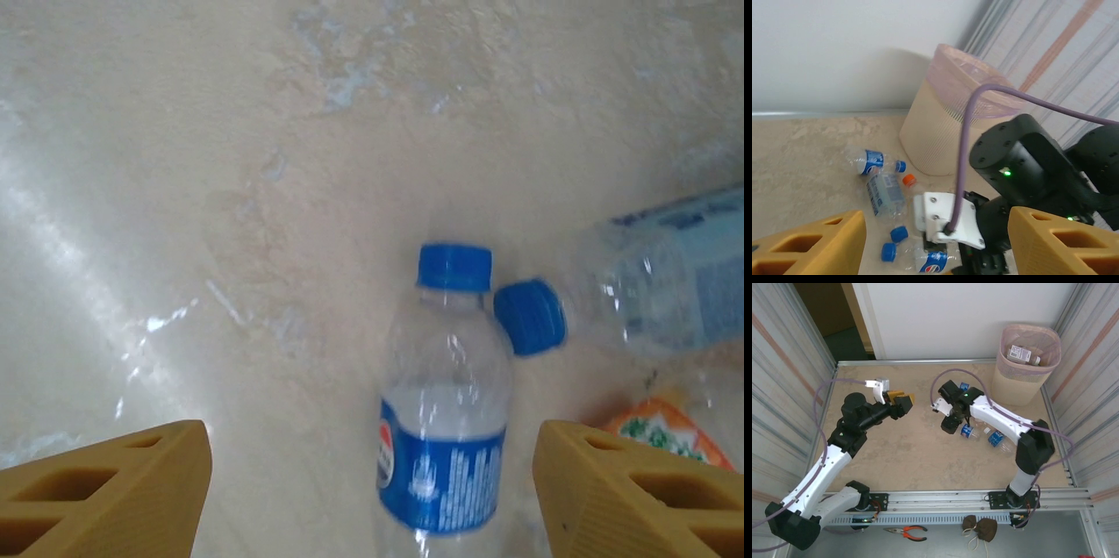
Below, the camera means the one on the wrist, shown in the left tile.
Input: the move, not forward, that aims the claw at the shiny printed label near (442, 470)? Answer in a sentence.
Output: You'd go 2.7 cm to the right and 7.3 cm down.
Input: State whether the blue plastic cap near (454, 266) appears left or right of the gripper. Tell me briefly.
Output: Going by the photo, right.
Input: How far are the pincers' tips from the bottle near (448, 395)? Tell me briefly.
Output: About 8.9 cm.
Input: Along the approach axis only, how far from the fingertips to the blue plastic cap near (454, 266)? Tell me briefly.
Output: Something like 9.6 cm.
